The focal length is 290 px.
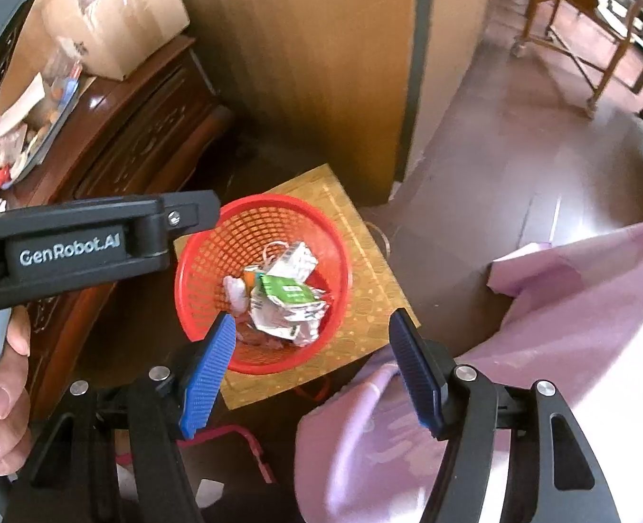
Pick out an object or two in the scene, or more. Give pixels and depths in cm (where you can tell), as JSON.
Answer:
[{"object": "pink cloth", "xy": [597, 317]}, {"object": "crumpled green-and-white carton", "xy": [288, 291], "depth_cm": 36.9}, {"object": "red mesh basket", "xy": [264, 200]}, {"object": "white medicine box", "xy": [295, 262], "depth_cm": 42.5}, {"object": "carved dark wooden cabinet", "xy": [146, 127], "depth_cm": 43.4}]

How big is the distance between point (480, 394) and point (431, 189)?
2.357 ft

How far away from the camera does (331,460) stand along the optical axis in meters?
0.183

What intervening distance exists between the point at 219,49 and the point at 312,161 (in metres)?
0.380

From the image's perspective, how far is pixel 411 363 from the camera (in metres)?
0.088

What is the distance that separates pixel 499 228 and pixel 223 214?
651mm

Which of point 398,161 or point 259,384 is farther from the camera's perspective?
point 398,161

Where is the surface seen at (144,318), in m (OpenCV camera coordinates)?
(-0.497, 0.170, 0.704)

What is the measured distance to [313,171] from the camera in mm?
569

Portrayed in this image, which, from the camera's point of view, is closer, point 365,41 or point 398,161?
point 365,41

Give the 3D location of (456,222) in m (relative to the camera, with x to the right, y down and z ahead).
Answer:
(0.338, -0.092, 0.669)

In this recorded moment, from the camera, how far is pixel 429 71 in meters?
0.345

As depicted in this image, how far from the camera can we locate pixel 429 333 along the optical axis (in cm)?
60.8

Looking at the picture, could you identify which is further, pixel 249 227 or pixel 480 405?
pixel 249 227

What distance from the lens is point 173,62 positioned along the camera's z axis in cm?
39.4

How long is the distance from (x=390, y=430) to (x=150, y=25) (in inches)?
28.16

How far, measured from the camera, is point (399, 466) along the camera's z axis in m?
0.168

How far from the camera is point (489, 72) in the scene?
2.660ft
